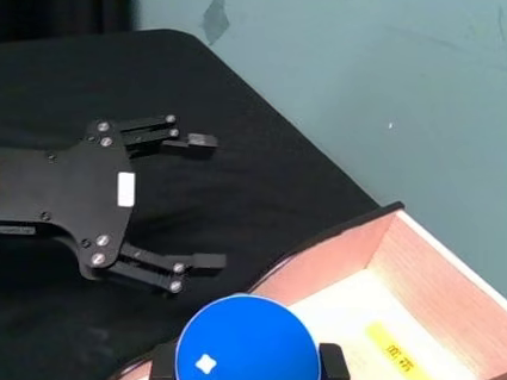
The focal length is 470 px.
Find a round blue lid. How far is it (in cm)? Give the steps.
Pixel: (246, 354)
Opposite edges: (175, 366), (319, 366)
Span in pixels = 319 - 175 = 144 px
Real span ~ 4.7 cm
Depth = focal length * real span / span in pixels = 470 * 4.7 / 144 = 15.3 cm
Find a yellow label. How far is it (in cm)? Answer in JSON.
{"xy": [400, 357], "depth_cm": 26.8}
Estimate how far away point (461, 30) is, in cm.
38.1
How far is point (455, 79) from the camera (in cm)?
39.8
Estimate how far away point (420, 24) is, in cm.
41.1
